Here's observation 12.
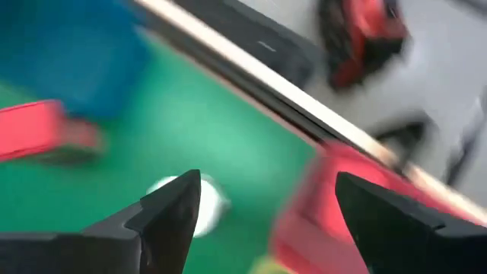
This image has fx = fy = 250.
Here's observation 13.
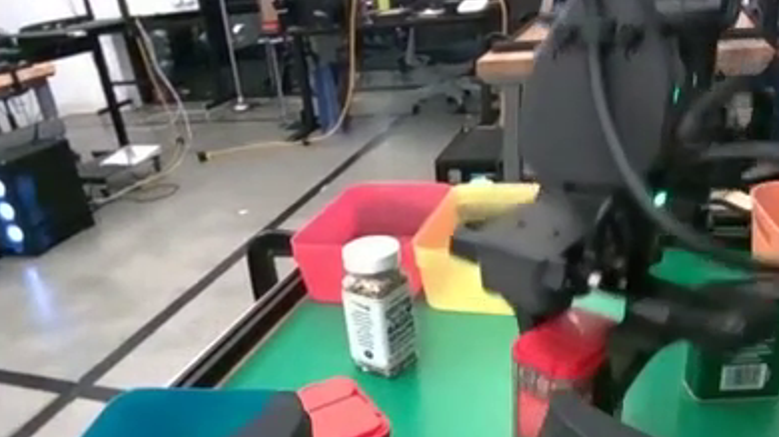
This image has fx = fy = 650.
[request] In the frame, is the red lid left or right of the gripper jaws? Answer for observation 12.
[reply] left
